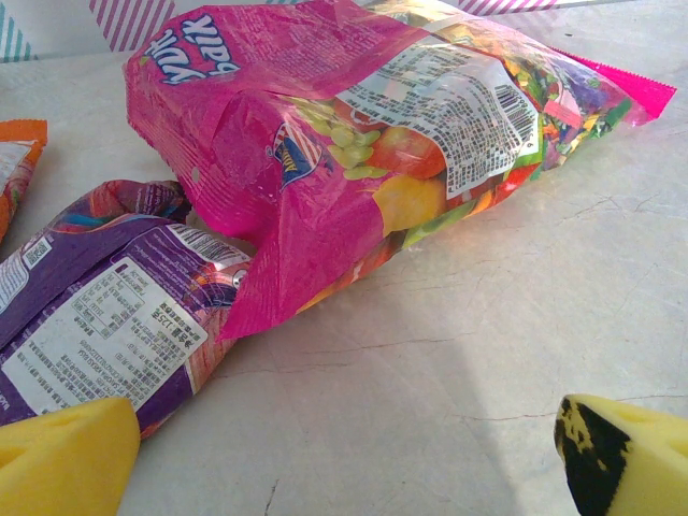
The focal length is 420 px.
Measured from the camera, is the pink packet seen at x=355, y=141 farther than pixel x=116, y=479? Answer yes or no.
Yes.
What's the z-distance of pixel x=443, y=170 from the camera? Answer in inches. Reply in plain English.
It's about 6.6 in away.
distance from the pink packet seen at x=355, y=141 to pixel x=505, y=475? Answer in inches. Reply in plain English.
Roughly 5.5 in.
Looking at this photo, is pixel x=505, y=475 or pixel x=428, y=131 farther from where the picture was taken? Reply in plain English.
Looks like pixel x=428, y=131.
Pixel x=411, y=393 is how far from the camera? Answer in inches. Reply in plain English.
I'd estimate 6.5 in.
